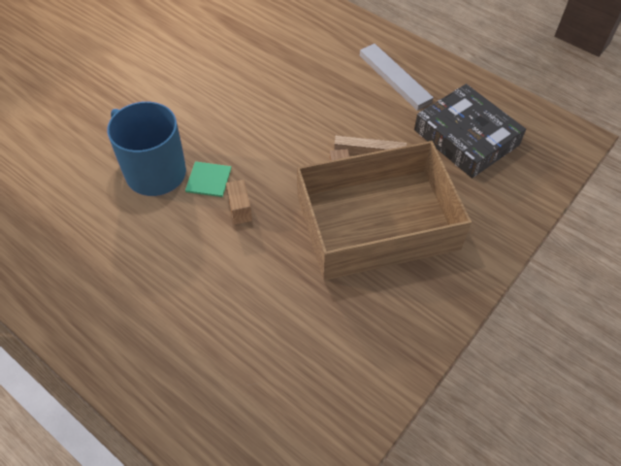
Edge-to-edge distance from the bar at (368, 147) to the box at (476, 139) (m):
0.041m
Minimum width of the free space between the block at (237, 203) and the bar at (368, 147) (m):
0.156m
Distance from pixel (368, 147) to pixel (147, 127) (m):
0.333m
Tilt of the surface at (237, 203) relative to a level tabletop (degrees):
1°
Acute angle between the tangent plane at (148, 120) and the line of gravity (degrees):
0°
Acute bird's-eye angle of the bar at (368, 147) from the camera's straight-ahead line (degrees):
83°
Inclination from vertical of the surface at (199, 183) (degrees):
90°
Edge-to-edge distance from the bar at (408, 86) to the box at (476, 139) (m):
0.026m
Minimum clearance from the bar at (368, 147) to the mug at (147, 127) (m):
0.227m
